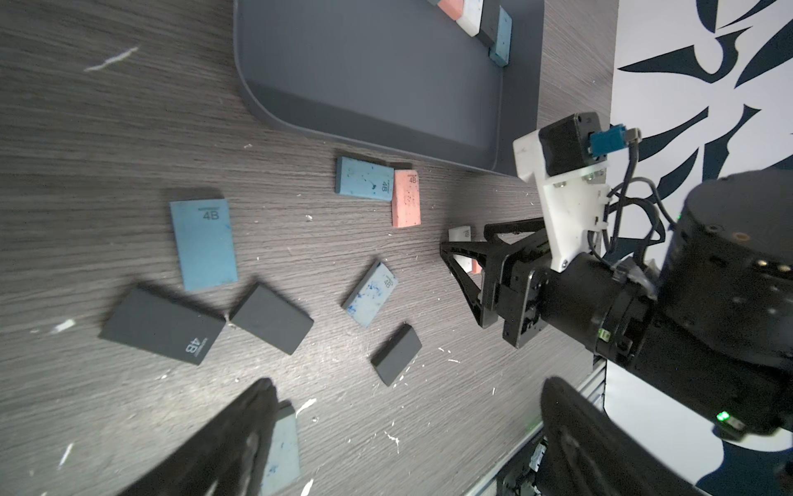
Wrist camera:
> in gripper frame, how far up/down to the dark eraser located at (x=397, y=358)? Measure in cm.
Down: 10.5 cm
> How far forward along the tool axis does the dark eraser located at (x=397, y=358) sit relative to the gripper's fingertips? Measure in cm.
Approx. 10.6 cm
